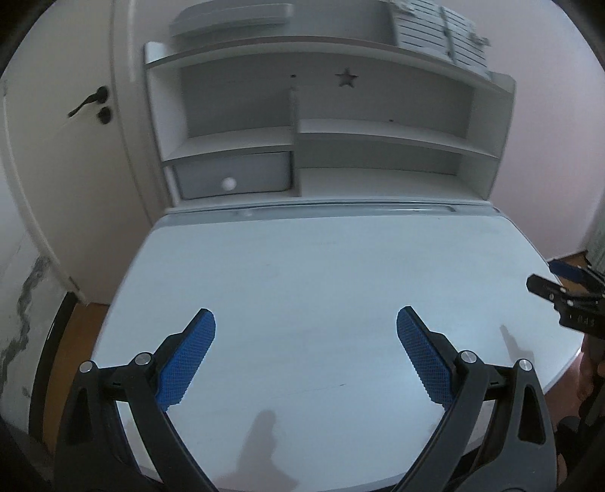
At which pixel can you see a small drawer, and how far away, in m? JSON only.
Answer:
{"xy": [232, 174], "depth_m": 0.408}

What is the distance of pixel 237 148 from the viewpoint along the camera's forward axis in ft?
1.208

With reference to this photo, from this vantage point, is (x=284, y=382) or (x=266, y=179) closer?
(x=284, y=382)

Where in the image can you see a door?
(75, 151)

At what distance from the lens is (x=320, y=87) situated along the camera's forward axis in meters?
0.420

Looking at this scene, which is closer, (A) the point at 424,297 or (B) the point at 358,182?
(A) the point at 424,297

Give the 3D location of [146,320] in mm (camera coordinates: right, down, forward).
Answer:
(-192, 91, 227)

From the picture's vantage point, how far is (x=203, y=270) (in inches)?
11.52

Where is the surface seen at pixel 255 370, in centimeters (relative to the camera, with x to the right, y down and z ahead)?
(-4.6, 11.8, 19.6)

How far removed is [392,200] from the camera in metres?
0.429

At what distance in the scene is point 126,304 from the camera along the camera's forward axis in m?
0.241

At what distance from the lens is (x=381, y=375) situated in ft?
0.620

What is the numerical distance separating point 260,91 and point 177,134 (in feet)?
0.656

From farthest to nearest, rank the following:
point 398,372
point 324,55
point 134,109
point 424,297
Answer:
point 134,109 > point 324,55 > point 424,297 > point 398,372

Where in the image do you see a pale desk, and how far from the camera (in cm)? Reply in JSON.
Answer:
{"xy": [321, 265], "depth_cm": 30.2}

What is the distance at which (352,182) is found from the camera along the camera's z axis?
485 millimetres

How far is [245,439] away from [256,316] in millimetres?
134

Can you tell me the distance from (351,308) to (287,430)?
0.148m

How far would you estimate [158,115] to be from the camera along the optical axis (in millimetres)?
312

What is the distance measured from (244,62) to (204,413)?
1.910 ft
